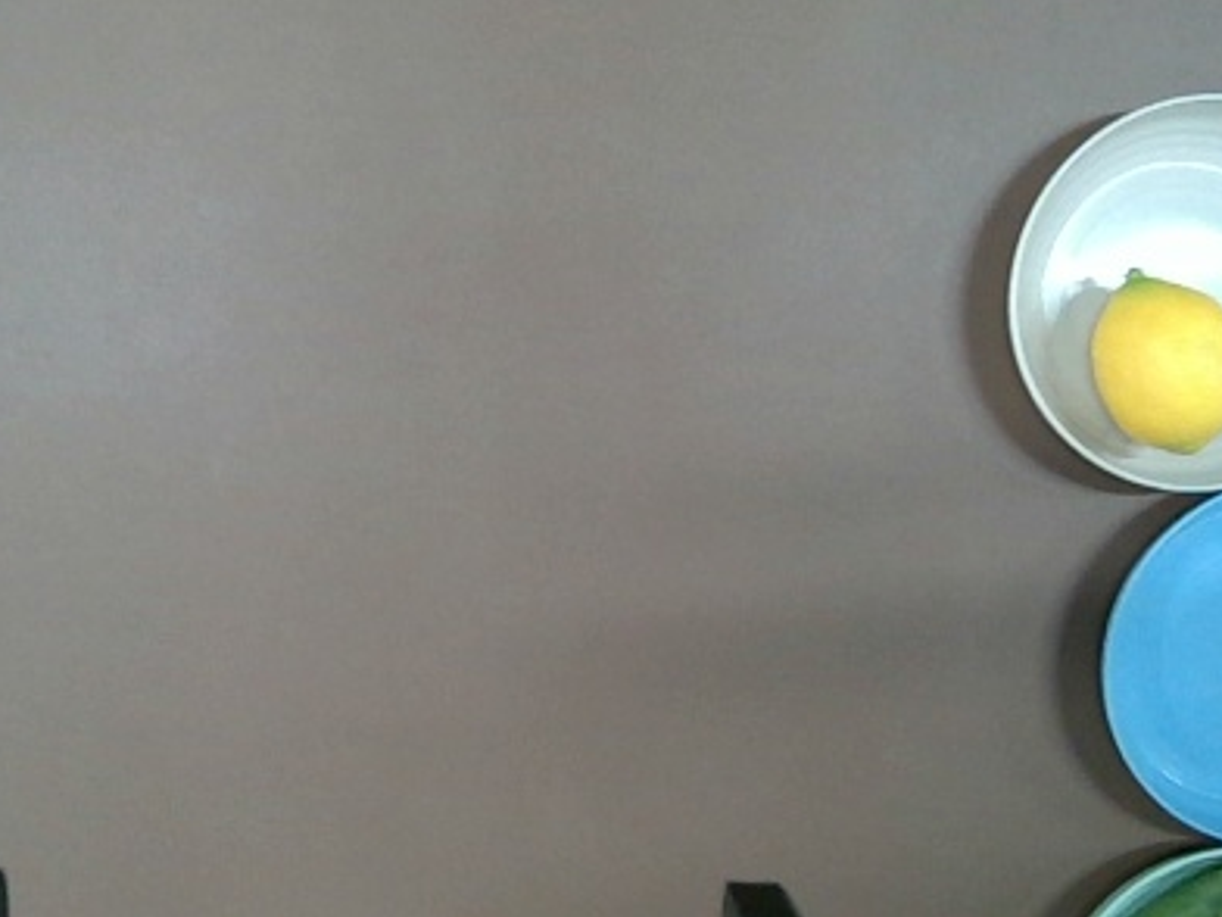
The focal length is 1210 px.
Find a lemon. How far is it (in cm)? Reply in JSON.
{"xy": [1170, 360], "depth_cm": 56.9}
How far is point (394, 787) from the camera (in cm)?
64.5
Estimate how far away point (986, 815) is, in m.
0.65
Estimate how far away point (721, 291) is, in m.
0.62
